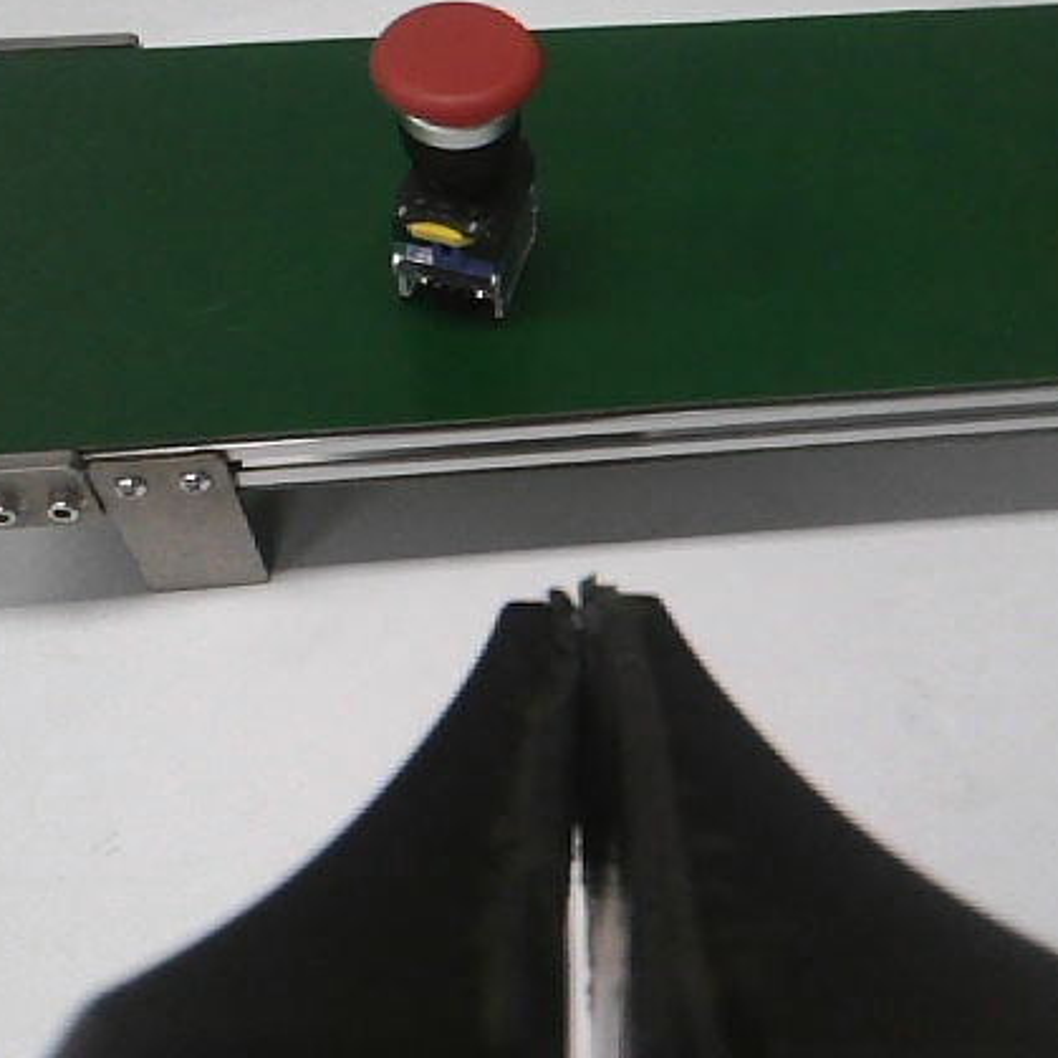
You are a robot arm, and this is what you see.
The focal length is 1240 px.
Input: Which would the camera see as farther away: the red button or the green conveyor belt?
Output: green conveyor belt
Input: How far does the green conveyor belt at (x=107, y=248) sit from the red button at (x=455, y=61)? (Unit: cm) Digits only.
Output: 12.6
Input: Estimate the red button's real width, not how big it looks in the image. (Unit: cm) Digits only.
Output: 3.6
